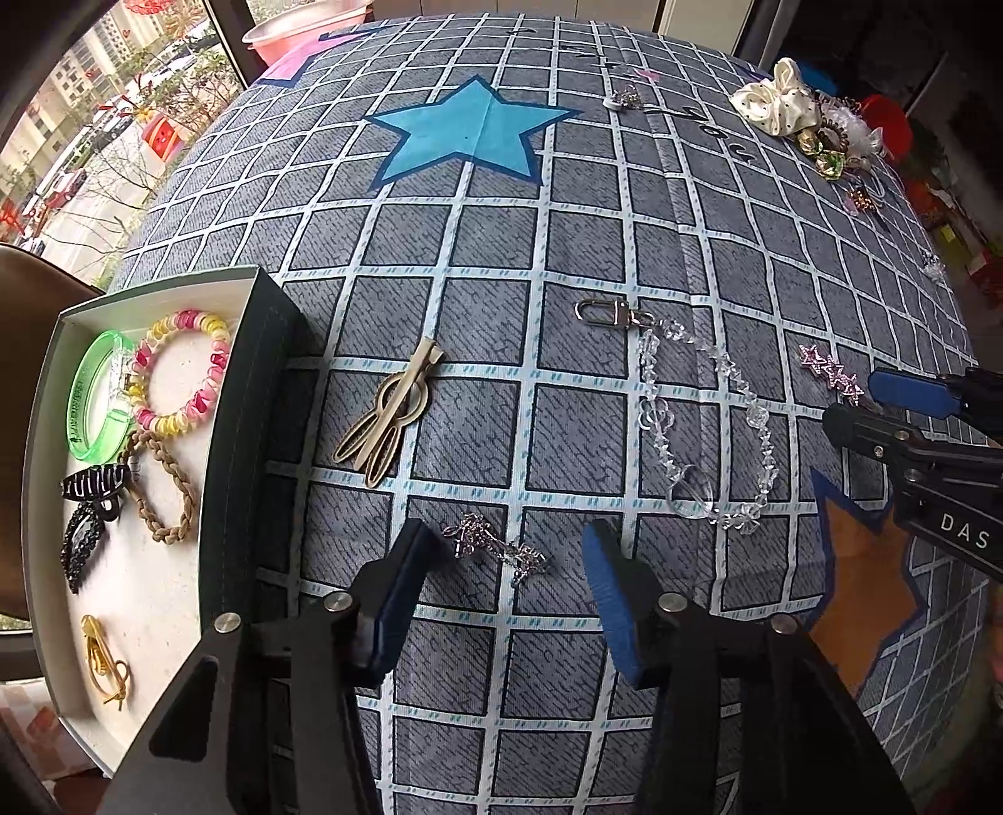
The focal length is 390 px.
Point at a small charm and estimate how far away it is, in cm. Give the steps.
Location: (468, 536)
Opposite edges: (452, 525), (531, 574)
Apparent size = √((531 − 452)² + (574 − 525)²) = 93 px
True size ≈ 3.1 cm
Depth = focal length × true size ÷ apparent size = 390 × 3.1 ÷ 93 = 13.0 cm
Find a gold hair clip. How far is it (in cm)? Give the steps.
Location: (374, 437)
Opposite edges: (355, 470), (434, 342)
Apparent size = √((434 − 355)² + (470 − 342)²) = 150 px
True size ≈ 5.3 cm
Depth = focal length × true size ÷ apparent size = 390 × 5.3 ÷ 150 = 13.8 cm
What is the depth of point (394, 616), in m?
0.08
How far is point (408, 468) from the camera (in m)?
0.13
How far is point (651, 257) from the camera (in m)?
0.15
